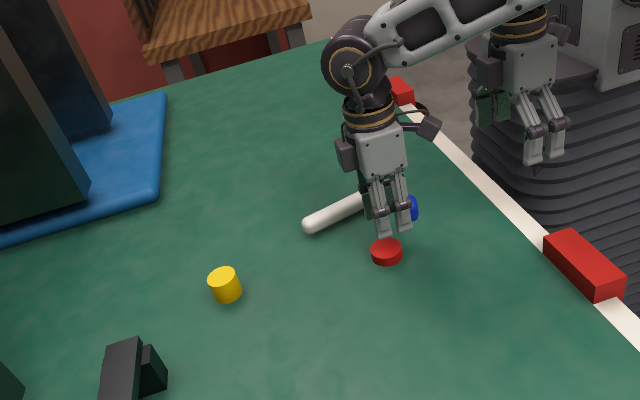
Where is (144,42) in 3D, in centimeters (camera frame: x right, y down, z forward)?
(-82.9, -74.4, 231.2)

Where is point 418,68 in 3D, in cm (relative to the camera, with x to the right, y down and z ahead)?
(71.5, -95.4, 355.0)

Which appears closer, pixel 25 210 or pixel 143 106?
pixel 25 210

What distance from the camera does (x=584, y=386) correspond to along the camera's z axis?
50.2 centimetres

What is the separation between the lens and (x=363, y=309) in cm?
64.8

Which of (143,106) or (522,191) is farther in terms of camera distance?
(143,106)

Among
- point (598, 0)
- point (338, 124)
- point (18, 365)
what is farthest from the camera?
point (338, 124)

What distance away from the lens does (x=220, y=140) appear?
3.818 ft

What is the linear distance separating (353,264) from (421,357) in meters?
0.188

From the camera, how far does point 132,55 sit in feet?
12.363

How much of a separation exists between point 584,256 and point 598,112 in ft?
1.353

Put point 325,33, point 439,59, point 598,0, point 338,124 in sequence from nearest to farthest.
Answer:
point 598,0
point 338,124
point 439,59
point 325,33

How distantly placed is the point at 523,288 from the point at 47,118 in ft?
2.736

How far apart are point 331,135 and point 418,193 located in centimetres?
30.4

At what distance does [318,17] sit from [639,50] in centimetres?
365.1

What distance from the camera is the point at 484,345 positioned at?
0.565m

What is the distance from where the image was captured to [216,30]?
224.3 centimetres

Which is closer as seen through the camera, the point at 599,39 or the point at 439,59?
the point at 599,39

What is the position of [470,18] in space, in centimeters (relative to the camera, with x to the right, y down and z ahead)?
(14.7, -17.7, 47.7)

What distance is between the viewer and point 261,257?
2.559ft

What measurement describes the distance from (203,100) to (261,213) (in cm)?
65.1

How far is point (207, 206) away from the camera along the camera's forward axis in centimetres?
93.8

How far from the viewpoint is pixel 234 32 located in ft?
7.432
